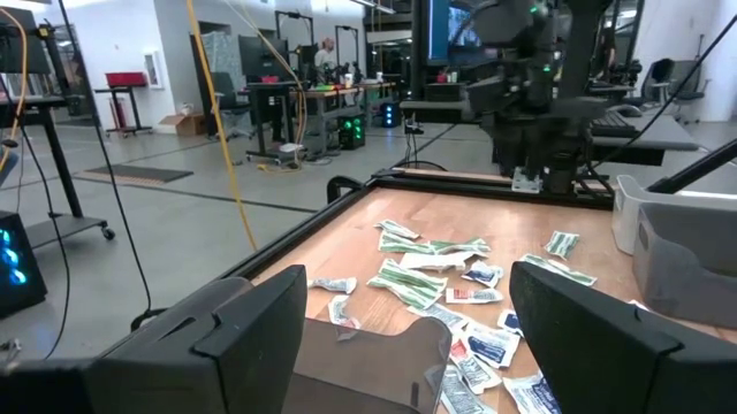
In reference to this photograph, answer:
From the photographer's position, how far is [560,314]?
0.083m

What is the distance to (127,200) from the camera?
326.6cm

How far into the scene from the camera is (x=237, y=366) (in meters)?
0.066

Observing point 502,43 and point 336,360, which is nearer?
point 336,360

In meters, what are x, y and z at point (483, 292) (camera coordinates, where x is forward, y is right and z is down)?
(0.418, 0.125, 0.092)

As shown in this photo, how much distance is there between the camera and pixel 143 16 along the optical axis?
15.348ft

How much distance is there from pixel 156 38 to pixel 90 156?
67.61 inches

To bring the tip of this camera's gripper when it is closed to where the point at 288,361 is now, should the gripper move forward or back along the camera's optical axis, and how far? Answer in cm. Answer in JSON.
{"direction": "back", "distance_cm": 1.9}

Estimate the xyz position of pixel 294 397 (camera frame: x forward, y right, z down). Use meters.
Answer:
(0.288, -0.060, 0.145)

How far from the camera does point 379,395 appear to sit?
0.938 feet

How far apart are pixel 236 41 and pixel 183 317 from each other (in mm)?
4852

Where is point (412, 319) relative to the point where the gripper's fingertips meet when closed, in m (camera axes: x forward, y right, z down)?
(0.268, 0.031, 0.091)

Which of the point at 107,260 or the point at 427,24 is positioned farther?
the point at 107,260

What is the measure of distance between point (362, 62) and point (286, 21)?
1.065 meters

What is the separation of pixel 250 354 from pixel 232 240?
2.586 meters

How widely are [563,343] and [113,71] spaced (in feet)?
20.902

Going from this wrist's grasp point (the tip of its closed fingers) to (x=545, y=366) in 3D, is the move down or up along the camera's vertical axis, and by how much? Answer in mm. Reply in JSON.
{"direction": "down", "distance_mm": 19}

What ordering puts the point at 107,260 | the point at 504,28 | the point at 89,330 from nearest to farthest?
the point at 504,28 → the point at 89,330 → the point at 107,260

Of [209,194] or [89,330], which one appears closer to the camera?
[89,330]

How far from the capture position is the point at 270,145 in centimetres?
481.9

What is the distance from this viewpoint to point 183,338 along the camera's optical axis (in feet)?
0.212

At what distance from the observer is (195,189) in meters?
3.441

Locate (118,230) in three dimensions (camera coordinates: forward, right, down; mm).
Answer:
(2694, -1850, 144)

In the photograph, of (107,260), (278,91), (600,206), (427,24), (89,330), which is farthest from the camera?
(278,91)

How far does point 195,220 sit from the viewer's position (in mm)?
2817

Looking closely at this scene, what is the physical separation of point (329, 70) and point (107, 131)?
11.266 feet

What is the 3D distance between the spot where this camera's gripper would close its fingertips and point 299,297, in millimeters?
31
